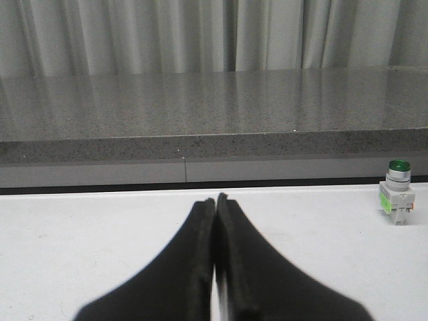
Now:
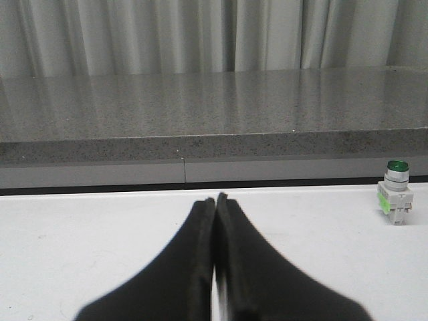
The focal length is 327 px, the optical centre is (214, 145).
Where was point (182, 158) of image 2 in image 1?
[183, 158]
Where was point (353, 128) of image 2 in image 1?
[354, 128]
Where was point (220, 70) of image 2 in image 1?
[221, 70]
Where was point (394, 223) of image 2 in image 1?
[396, 222]
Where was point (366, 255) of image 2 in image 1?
[368, 255]
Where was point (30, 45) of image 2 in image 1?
[31, 45]
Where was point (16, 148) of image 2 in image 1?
[16, 147]
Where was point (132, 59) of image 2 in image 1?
[132, 58]
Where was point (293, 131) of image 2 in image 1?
[295, 131]
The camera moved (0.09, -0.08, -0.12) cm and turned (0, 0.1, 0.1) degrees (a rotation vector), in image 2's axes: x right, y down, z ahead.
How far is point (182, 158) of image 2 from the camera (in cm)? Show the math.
In image 1: (183, 158)
Lens distortion: small
With the camera's turn undone = (183, 158) rotated by (0, -0.1, -0.1) degrees = (182, 158)
Disparity in x = 182 − 182 = 0 px, too small to triangulate
Depth by eye ≈ 52.4 cm
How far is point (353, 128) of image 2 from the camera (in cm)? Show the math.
In image 1: (354, 128)
Lens distortion: small
With the camera's turn undone = (354, 128) rotated by (0, -0.1, -0.1) degrees = (353, 128)
Disparity in x = 353 − 353 = 0 px, too small to triangulate
Depth by eye ≈ 50.6 cm
